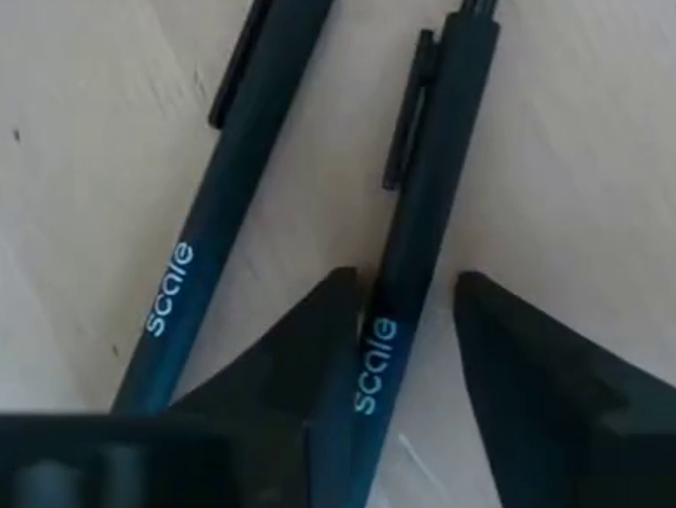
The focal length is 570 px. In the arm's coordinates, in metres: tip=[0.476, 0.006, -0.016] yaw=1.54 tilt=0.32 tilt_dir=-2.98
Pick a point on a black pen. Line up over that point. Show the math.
Black pen: pixel (423, 177)
Spot straight below the gripper: (404, 301)
Error right in the image: about 0.003 m
Error up in the image: about 0.024 m
Image right, in the arm's axes = (cos(yaw), sin(yaw)) = (cos(1.54), sin(1.54)) = (0.031, 1.000)
Image up, in the arm's axes = (-sin(yaw), cos(yaw)) = (-1.000, 0.031)
Move = error right * image right + error up * image up = 0.003 * (0.031, 1.000) + 0.024 * (-1.000, 0.031) = (-0.024, 0.004) m
New position = tip + move = (0.476, 0.006) + (-0.024, 0.004) = (0.452, 0.010) m
Distance to move = sqrt((-0.024)^2 + 0.004^2) = 0.024 m
Lined up before moving (within 0.02 m)? 0.024 >= 0.02, so no
